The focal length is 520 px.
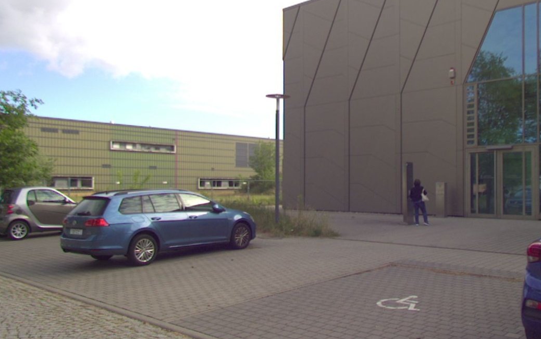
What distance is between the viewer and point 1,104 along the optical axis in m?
19.6

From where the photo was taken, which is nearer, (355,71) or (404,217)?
(404,217)

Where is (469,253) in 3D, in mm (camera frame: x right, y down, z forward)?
(4227, 1735, 10683)

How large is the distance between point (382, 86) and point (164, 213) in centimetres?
1347

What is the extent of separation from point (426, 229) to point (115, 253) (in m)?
9.51

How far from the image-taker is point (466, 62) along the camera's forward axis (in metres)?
18.9

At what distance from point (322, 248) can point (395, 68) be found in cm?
1160

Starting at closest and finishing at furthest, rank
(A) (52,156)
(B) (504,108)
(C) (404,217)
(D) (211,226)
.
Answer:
(D) (211,226)
(C) (404,217)
(B) (504,108)
(A) (52,156)

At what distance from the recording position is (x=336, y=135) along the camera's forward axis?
23615 mm

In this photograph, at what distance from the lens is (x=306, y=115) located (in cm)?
2504

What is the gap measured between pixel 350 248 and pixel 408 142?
992 cm

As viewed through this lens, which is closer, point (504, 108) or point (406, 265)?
point (406, 265)

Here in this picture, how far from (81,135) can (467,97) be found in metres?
65.1

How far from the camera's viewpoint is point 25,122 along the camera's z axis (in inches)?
768

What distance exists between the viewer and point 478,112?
61.3 ft

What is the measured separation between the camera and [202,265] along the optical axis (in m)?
10.5

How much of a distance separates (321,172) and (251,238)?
11.9 metres

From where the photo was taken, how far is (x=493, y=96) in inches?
1571

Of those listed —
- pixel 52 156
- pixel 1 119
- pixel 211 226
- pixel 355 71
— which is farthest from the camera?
pixel 52 156

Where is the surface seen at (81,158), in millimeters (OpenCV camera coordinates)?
(-25948, -1520, 74739)

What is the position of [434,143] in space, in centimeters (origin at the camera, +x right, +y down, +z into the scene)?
(644, -97, 1986)

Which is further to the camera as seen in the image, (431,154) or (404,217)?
(431,154)

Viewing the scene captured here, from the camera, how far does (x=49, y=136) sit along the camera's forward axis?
236 ft
